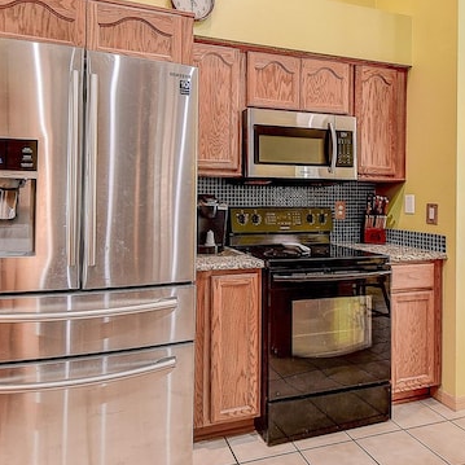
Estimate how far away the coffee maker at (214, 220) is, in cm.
247.7
